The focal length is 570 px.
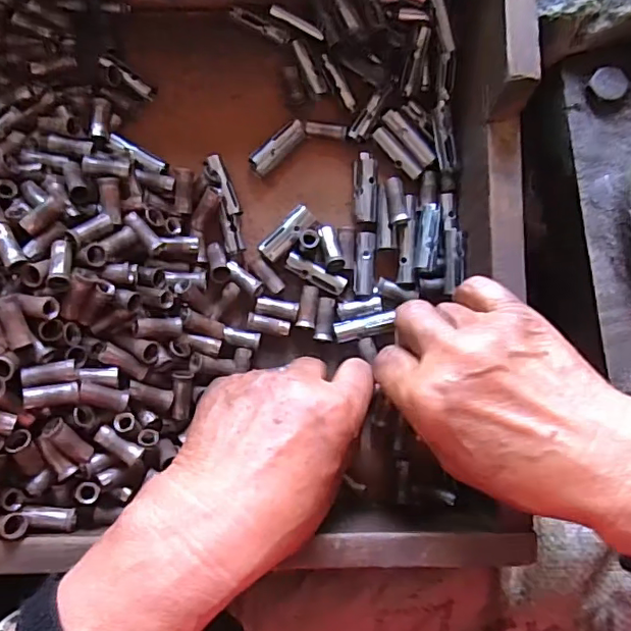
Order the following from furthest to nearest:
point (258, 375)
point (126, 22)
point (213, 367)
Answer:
point (126, 22) → point (213, 367) → point (258, 375)

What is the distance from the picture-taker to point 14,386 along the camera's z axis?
0.259m

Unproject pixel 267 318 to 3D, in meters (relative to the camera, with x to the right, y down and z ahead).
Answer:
(-0.028, 0.002, 0.328)

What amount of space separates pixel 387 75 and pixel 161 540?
278mm

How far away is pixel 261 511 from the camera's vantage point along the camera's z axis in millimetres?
238

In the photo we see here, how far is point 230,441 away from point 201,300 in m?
0.097

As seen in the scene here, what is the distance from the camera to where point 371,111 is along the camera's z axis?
341 millimetres

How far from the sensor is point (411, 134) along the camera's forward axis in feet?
1.111

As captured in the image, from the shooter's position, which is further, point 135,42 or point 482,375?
point 135,42

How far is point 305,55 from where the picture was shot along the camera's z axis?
341 millimetres

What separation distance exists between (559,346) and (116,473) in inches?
8.66

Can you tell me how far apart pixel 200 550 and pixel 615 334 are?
23.5 cm

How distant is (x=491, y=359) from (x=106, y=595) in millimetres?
185

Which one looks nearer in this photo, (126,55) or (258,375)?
(258,375)

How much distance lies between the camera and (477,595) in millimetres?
322

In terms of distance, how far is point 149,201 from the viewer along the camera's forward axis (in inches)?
12.47

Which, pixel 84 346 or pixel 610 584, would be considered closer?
pixel 84 346

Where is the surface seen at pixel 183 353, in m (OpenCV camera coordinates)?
(-0.072, 0.020, 0.307)

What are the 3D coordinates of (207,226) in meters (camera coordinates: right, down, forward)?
(-0.063, -0.052, 0.330)

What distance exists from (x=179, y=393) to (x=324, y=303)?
3.79 inches

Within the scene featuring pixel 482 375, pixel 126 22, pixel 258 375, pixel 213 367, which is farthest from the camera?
pixel 126 22

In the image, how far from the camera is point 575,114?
0.323 meters

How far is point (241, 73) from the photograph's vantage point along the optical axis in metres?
0.344
